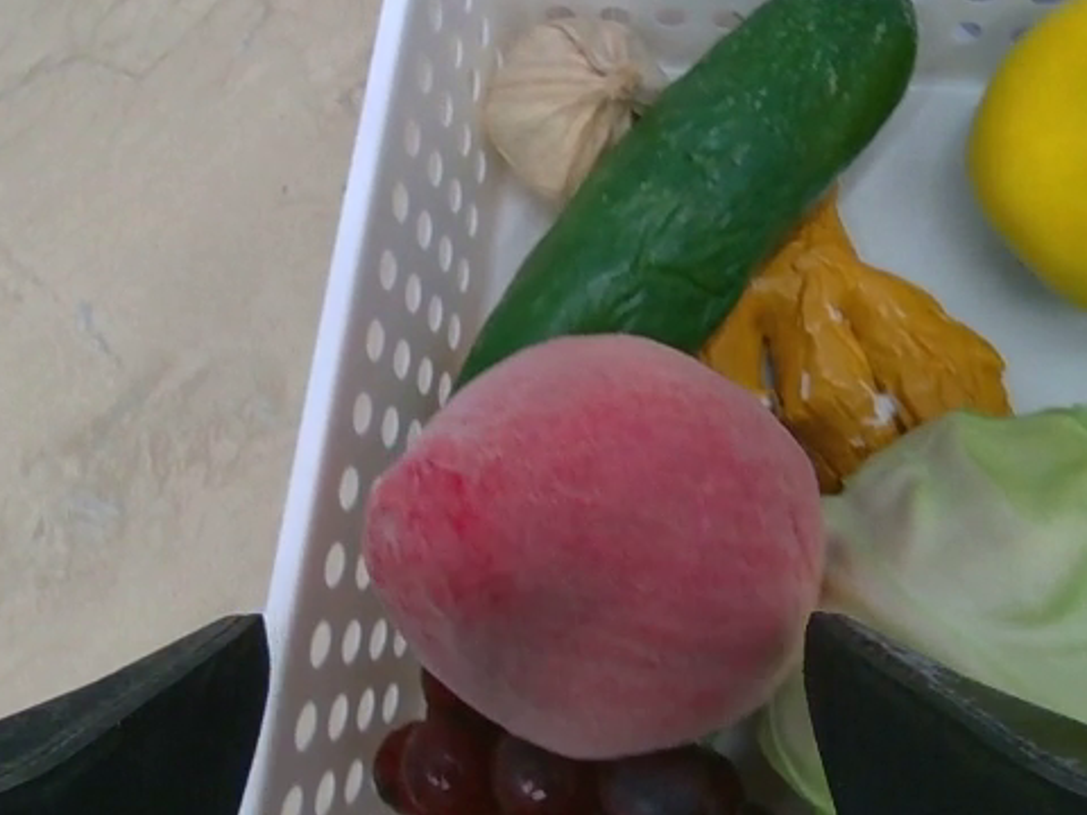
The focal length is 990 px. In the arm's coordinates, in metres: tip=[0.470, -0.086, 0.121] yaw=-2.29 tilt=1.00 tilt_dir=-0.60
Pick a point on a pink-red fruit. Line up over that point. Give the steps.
Pink-red fruit: at (592, 535)
Where the gripper would land: (532, 608)
Error right in the image ≈ 0.011 m
Error up in the image ≈ 0.009 m
Image right, in the arm's axes = (cos(yaw), sin(yaw)) = (cos(-2.29), sin(-2.29)) = (-0.659, -0.752)
Image up, in the arm's axes = (-sin(yaw), cos(yaw)) = (0.752, -0.659)
Move = error right × image right + error up × image up = 0.011 × (-0.659, -0.752) + 0.009 × (0.752, -0.659) = (0.000, -0.014) m
Goal = tip + move = (0.470, -0.086) + (0.000, -0.014) = (0.470, -0.100) m
Length of the move = √(0.000² + (-0.014)²) = 0.014 m
Lined up to begin with (within 0.02 m)? 0.014 < 0.02, so yes
